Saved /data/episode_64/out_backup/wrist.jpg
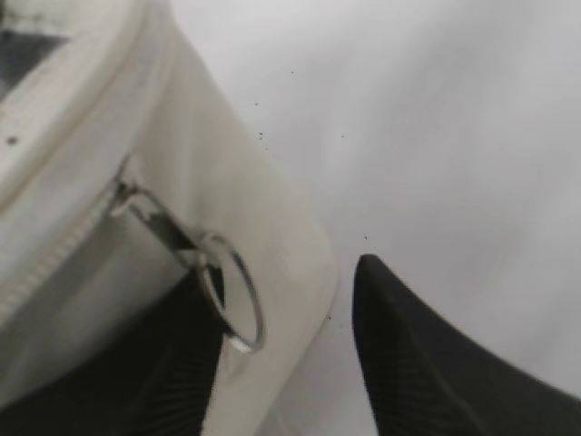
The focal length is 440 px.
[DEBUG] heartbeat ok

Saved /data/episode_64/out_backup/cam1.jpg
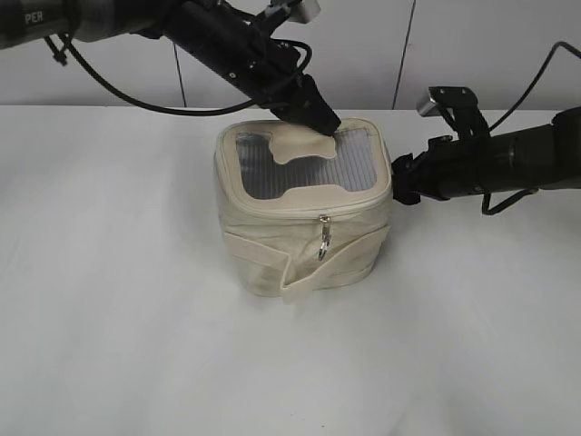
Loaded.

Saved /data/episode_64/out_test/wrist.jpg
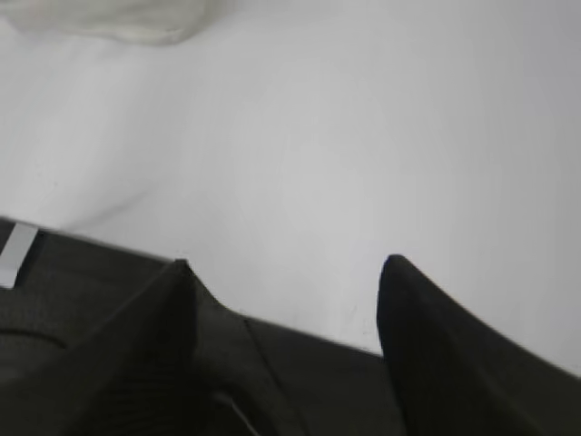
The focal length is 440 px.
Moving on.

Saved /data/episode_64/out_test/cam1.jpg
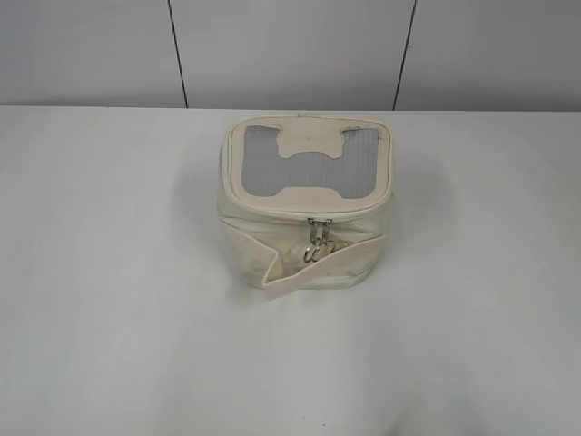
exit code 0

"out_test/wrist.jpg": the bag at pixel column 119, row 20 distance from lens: 38 cm
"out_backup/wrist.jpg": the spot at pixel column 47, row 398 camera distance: 6 cm
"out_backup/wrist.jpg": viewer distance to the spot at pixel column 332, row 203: 16 cm
